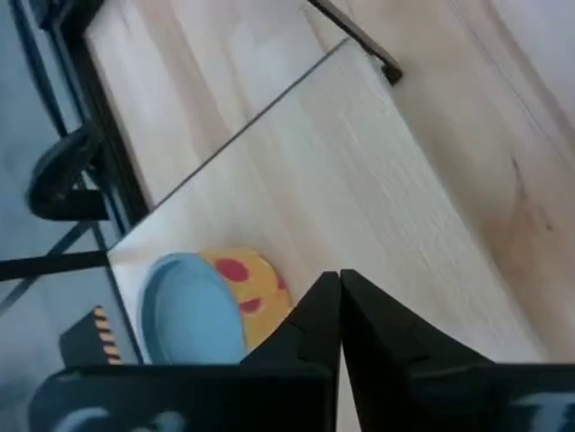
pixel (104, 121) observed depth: 30.7 cm
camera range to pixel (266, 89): 22.7 cm
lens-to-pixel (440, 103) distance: 17.3 cm
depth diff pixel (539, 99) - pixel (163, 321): -3.2 cm
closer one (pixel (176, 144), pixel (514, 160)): Pixel (514, 160)
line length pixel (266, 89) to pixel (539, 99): 13.9 cm
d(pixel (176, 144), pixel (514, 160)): 21.0 cm
